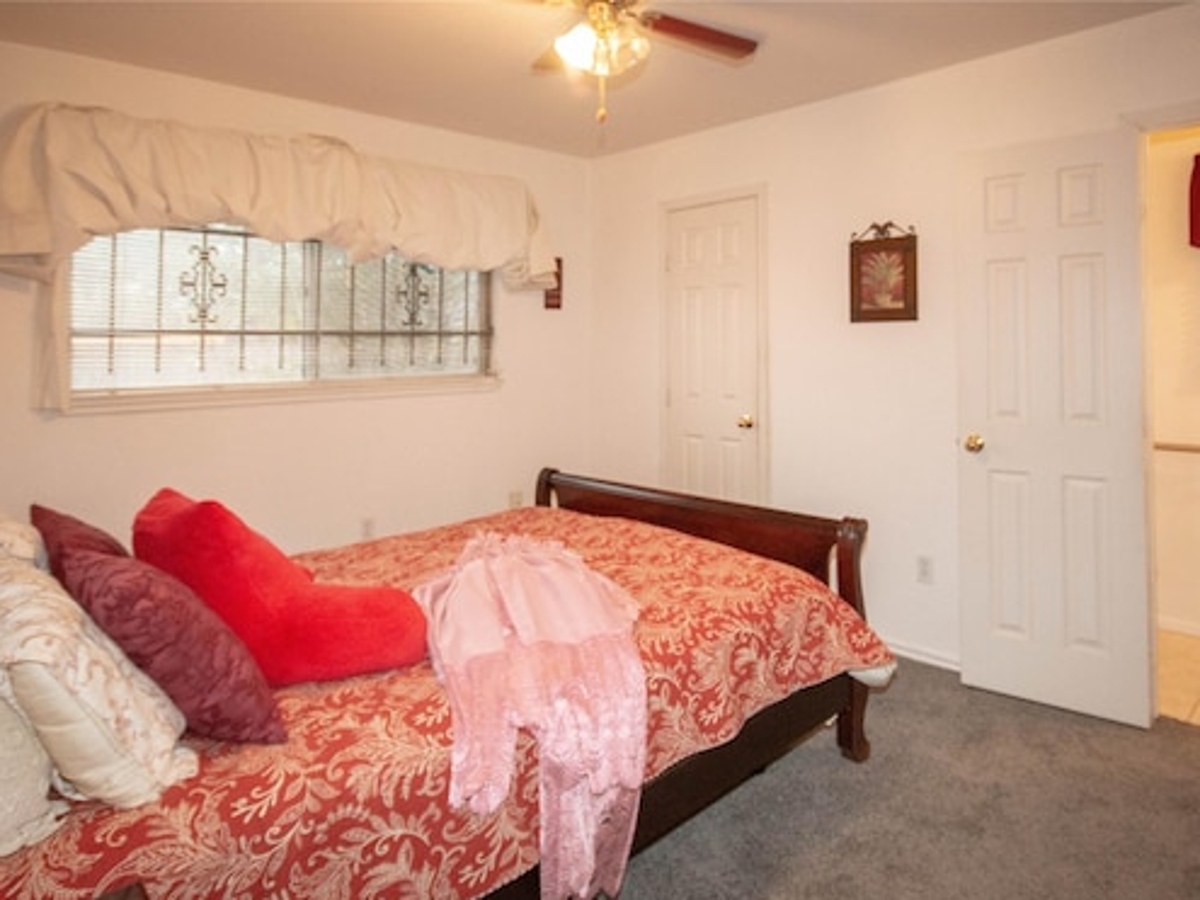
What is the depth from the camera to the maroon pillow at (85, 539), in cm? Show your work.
Edges: (34, 503), (64, 581)
Actual span across the line of sight ≈ 18.0 cm
Span in the image = √((64 - 34)² + (581 - 503)²) = 84 px
Focal length ≈ 810 px
Depth = focal length · actual span / span in the image = 810 · 18.0 / 84 = 173.6 cm
